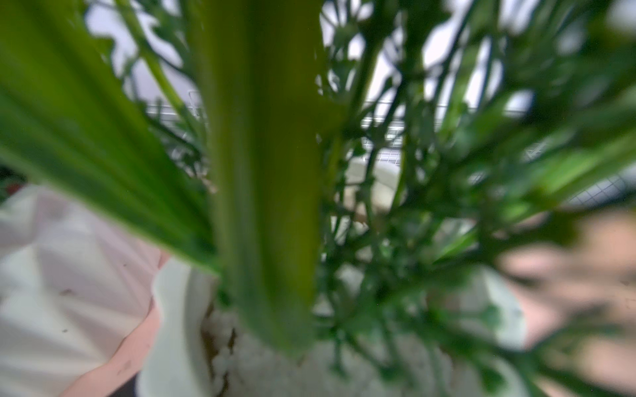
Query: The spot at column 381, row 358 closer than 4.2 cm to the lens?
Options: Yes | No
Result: No
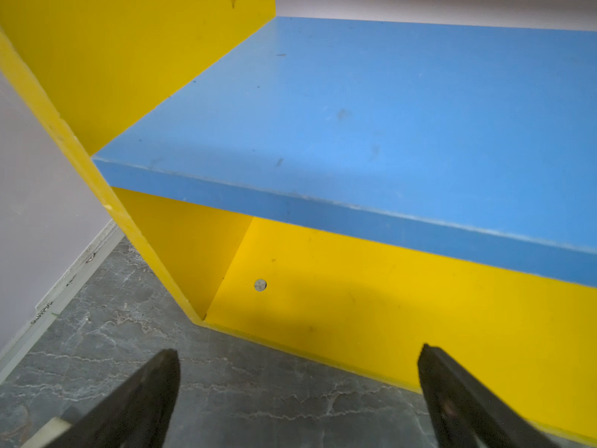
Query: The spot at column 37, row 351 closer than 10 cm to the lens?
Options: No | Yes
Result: No
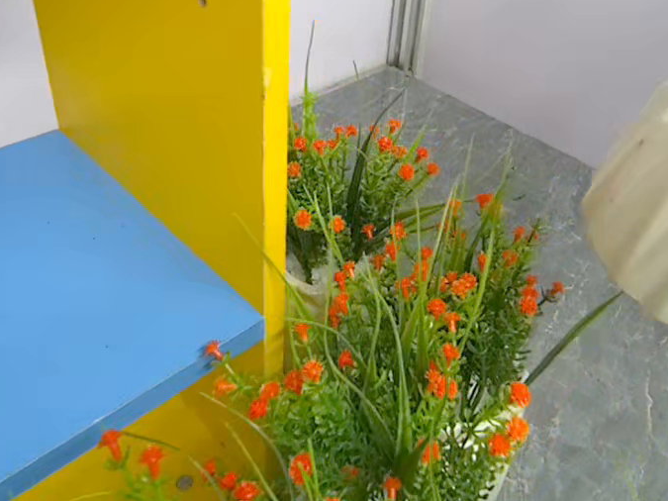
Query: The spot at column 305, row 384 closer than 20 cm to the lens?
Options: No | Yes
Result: No
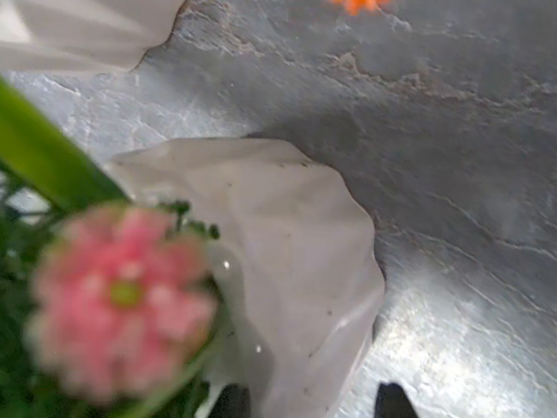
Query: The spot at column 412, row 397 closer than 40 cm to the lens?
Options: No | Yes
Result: Yes
